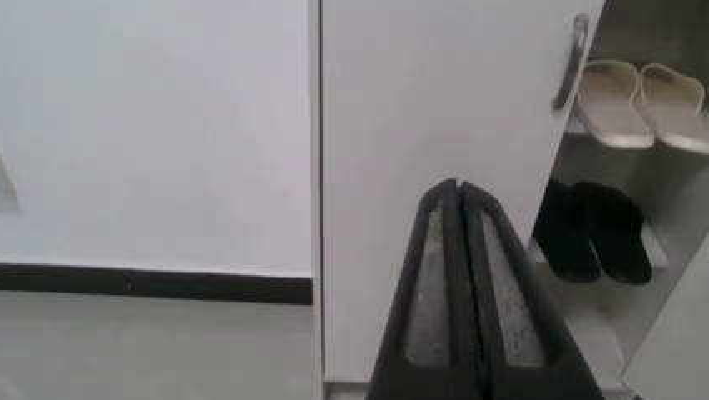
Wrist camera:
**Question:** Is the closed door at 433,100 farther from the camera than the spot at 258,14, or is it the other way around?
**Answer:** spot at 258,14

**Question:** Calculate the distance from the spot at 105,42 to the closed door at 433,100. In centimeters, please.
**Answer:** 55.3

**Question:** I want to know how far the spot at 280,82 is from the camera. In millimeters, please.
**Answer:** 859

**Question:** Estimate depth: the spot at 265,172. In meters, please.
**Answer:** 0.962

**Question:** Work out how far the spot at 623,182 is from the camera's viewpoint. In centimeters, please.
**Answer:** 92.6

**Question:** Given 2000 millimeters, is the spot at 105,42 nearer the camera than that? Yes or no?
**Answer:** Yes

